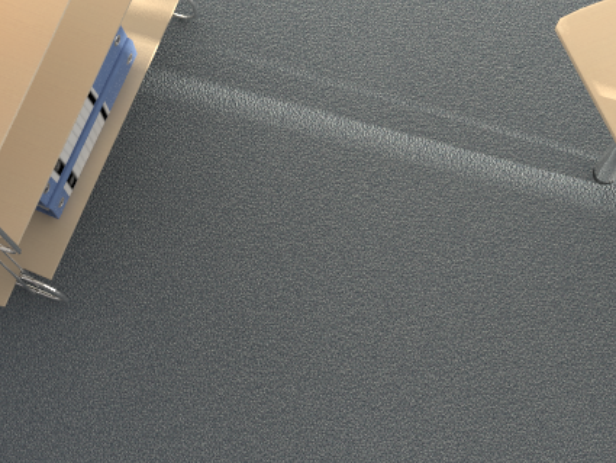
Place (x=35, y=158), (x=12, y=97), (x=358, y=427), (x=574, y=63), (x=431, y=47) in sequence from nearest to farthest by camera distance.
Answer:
(x=12, y=97) < (x=35, y=158) < (x=574, y=63) < (x=358, y=427) < (x=431, y=47)

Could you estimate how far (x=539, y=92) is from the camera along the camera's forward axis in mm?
2340

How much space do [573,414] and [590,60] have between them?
59cm

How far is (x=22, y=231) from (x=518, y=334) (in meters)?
0.87

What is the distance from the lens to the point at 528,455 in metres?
2.18

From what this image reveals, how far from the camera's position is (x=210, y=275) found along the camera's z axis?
226cm

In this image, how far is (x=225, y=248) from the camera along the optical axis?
7.45ft

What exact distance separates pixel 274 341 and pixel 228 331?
0.08m

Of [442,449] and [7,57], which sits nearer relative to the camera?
[7,57]

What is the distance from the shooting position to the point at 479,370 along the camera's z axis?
2.22 m

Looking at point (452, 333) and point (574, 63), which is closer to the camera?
point (574, 63)

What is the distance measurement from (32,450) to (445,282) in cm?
77

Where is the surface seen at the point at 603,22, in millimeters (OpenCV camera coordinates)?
(453, -323, 2069)

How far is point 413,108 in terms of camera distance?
7.66 ft

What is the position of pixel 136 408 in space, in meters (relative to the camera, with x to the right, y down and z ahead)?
(-0.29, 0.31, 2.20)

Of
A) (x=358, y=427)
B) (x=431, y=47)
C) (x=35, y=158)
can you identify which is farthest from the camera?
(x=431, y=47)

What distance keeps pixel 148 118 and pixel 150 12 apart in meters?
0.20

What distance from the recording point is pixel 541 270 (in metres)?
2.26

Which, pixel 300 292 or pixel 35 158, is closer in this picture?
pixel 35 158

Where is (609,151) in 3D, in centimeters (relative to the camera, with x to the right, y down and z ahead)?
(48, -13, 217)

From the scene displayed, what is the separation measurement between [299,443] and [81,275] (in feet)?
1.59

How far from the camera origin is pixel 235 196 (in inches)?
90.3

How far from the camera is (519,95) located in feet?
7.67
